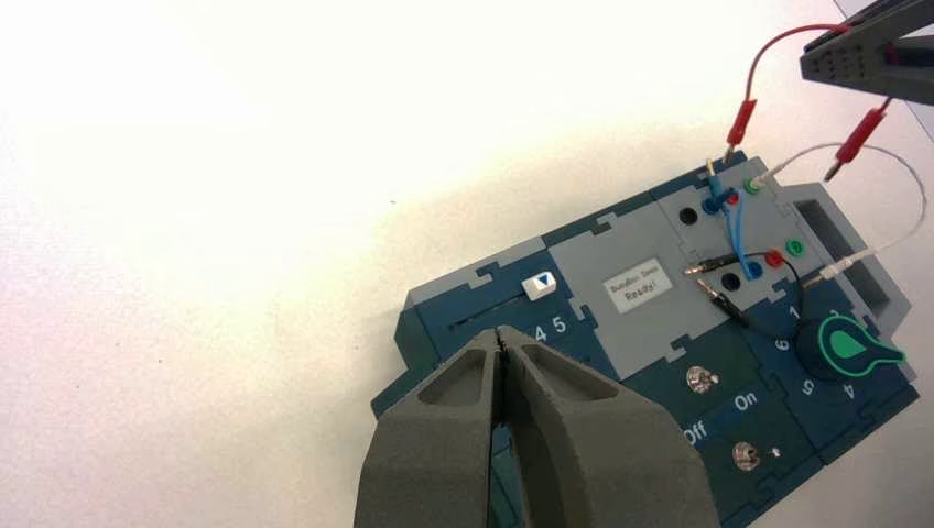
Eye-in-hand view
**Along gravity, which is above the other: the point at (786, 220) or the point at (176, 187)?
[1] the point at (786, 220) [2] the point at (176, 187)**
1

